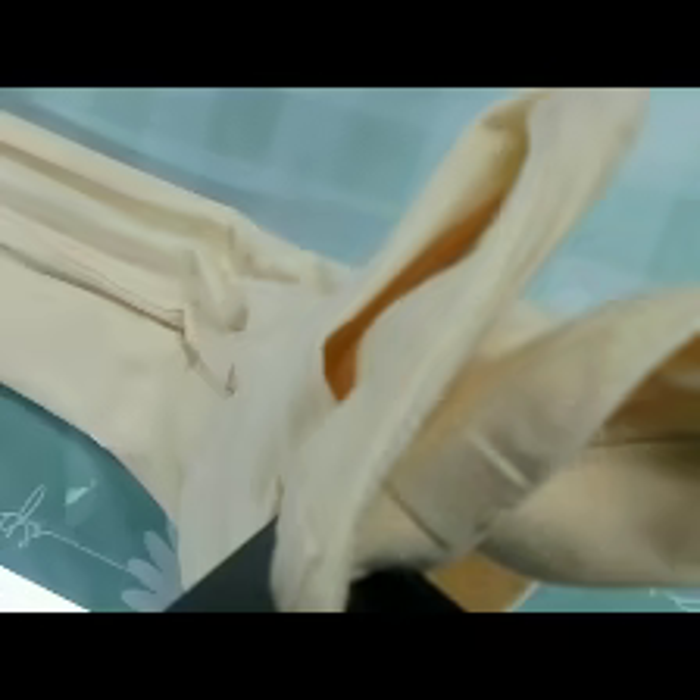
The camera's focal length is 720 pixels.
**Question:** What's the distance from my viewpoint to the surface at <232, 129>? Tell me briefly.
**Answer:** I'd estimate 39.2 centimetres.

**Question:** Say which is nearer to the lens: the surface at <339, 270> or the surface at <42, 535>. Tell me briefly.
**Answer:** the surface at <339, 270>

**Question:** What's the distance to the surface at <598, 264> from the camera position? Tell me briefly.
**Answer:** Looks like 34.0 centimetres.

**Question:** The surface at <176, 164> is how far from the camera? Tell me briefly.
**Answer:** Approximately 40.4 centimetres.

